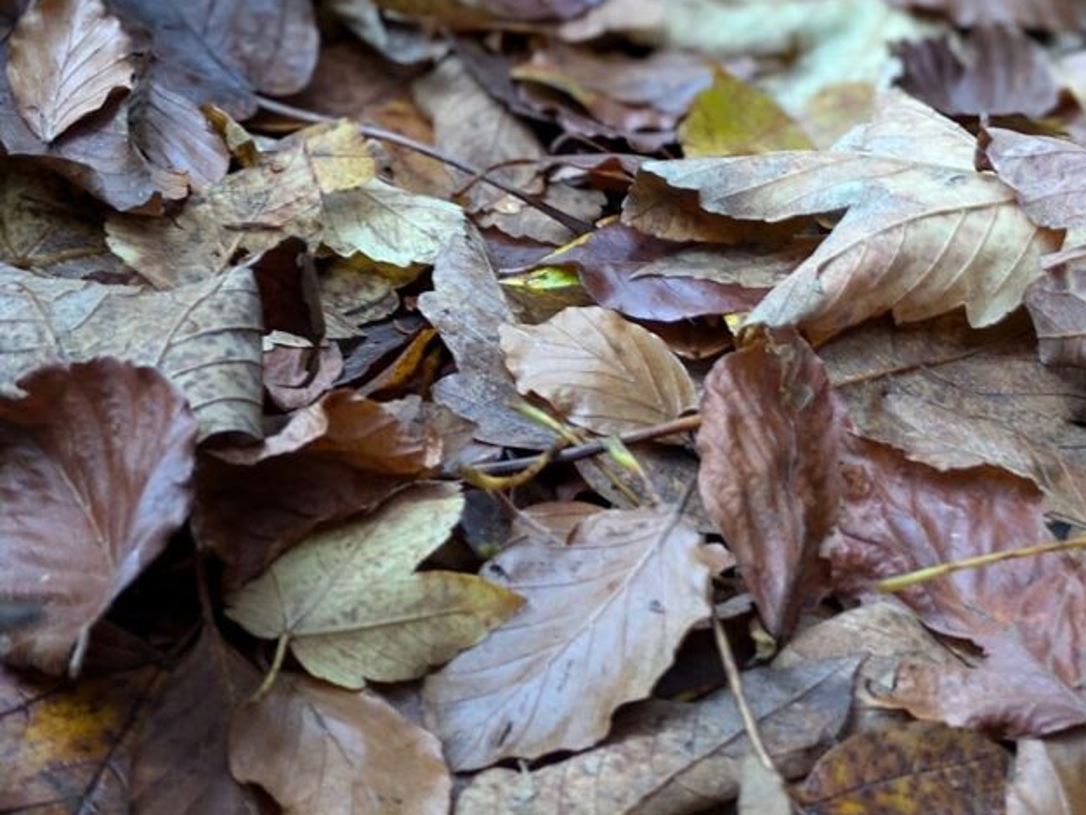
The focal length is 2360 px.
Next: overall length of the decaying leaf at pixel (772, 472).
About 0.069 m
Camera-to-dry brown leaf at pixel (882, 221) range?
About 0.572 m
